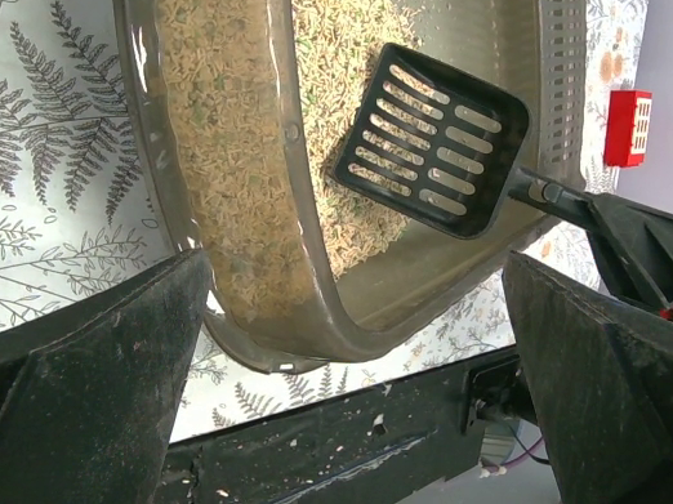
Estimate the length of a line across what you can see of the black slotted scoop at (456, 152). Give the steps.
Actual size ≈ 16.8 cm
Edges: (358, 109), (585, 210)
Size in pixels = √((585 − 358)² + (210 − 109)²) = 248 px
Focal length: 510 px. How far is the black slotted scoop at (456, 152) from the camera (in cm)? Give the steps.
Distance = focal length × actual size / size in pixels = 510 × 16.8 / 248 = 34.5 cm
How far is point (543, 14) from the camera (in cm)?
36.1
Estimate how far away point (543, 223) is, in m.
0.387
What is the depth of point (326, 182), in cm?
32.3
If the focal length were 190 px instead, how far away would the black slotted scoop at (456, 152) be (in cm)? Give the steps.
Distance = focal length × actual size / size in pixels = 190 × 16.8 / 248 = 12.9 cm
